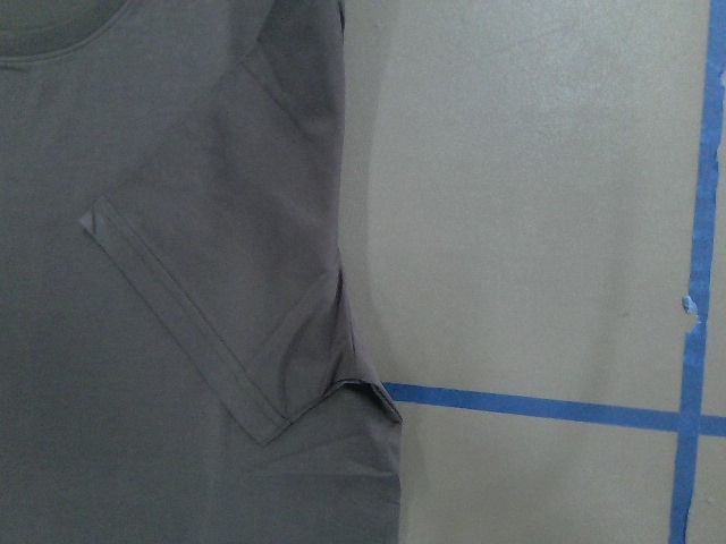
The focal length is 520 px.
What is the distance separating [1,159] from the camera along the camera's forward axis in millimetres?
330

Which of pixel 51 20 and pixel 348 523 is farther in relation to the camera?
pixel 51 20

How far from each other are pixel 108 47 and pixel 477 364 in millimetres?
288

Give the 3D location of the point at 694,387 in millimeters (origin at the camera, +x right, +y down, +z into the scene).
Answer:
(165, 58, 261)

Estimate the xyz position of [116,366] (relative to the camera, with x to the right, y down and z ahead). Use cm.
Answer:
(-14.8, 5.8, 31.3)

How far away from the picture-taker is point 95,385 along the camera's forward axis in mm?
314

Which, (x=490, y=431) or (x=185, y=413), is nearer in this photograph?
(x=490, y=431)

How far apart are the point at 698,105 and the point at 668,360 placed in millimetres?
130

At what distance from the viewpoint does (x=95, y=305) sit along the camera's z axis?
316 millimetres

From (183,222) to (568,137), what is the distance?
22.0 centimetres

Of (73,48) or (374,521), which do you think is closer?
(374,521)

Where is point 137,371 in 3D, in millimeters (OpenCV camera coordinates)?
(-134, 60, 310)

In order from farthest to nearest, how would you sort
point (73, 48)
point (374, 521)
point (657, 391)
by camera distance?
point (73, 48), point (374, 521), point (657, 391)

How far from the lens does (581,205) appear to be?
27.2cm

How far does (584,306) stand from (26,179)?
338 mm

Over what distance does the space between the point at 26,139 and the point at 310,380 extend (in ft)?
0.77

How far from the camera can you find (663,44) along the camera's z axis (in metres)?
0.27

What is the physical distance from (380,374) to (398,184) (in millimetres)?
106

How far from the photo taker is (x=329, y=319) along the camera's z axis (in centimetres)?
28.9

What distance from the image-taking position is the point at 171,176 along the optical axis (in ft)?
1.02

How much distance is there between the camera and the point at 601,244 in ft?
0.89

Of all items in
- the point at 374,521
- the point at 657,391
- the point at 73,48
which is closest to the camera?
the point at 657,391

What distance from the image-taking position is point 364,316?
291 mm
